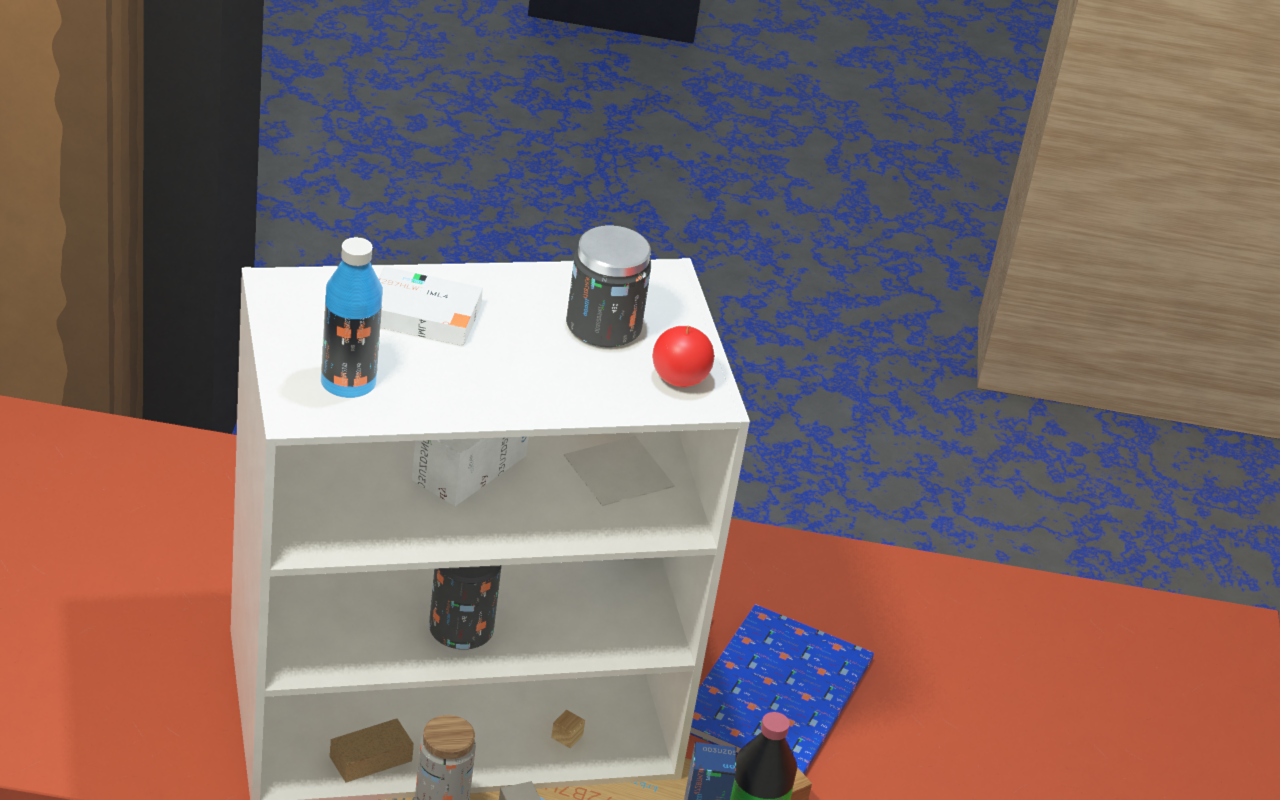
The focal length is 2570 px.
Is the jar seen at [609, 286] less than 1m out from the lens? No.
Please give distance of the surface at [500, 703] from the jar seen at [609, 286]. (Unit: metres) The distance is about 0.63m.
From where this photo was taken, how far away is the bottle seen at [352, 323]? (Unit: metres) Maybe 2.59m.
Between the book seen at [779, 682] and the bottle seen at [352, 323], how far is it? (Unit: metres) Somewhere around 0.86m.
How far does the camera sit from the surface at [523, 747]? (Unit: metres) Somewhere near 3.04m.
